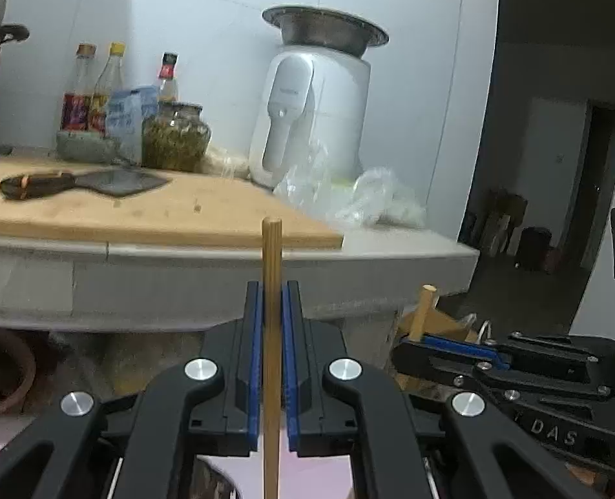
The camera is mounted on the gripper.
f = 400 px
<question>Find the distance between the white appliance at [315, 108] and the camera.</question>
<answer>The camera is 2.4 ft from the white appliance at [315, 108].</answer>
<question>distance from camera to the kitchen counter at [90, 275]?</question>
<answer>That's 1.1 ft.</answer>
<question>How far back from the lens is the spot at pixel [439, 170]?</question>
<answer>The camera is 4.6 ft from the spot at pixel [439, 170].</answer>
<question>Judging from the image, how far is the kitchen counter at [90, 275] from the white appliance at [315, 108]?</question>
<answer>Straight line: 1.8 ft.</answer>
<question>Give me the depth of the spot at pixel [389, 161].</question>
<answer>Depth: 4.1 ft.</answer>
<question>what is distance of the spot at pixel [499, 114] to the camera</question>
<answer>The spot at pixel [499, 114] sits about 14.5 ft away.</answer>
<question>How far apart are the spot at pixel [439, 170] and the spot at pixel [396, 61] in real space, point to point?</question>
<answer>That's roughly 1.5 ft.</answer>
